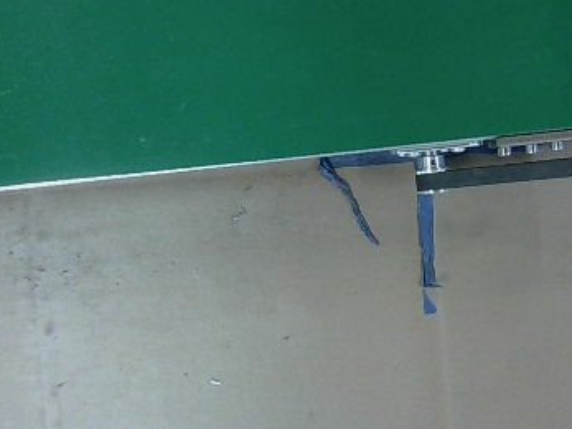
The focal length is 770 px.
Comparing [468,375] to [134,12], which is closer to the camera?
[134,12]

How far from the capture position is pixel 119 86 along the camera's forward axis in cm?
42.0

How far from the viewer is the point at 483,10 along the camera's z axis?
402 mm

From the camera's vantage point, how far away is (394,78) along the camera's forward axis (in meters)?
0.41

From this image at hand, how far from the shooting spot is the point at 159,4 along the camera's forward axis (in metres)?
0.42

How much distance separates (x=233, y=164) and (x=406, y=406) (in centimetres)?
19.7

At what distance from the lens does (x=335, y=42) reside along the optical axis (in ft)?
1.34

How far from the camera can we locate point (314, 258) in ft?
1.60

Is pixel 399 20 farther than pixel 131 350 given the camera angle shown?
No

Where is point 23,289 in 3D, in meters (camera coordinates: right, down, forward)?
(-0.167, 0.048, 0.505)

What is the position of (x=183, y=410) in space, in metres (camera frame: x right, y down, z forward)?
(-0.065, 0.124, 0.501)

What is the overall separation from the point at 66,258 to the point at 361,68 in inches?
9.01

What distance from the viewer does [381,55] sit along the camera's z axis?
1.338 feet

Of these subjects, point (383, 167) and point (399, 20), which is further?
point (383, 167)

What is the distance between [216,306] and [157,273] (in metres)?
0.04

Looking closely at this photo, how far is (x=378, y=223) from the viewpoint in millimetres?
484

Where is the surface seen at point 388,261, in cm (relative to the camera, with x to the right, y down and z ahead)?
(6.5, 3.0, 48.5)

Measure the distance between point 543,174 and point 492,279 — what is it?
0.313 feet

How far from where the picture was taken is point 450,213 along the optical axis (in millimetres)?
480

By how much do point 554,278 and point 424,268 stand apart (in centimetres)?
8.2

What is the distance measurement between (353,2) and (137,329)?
24.6 cm
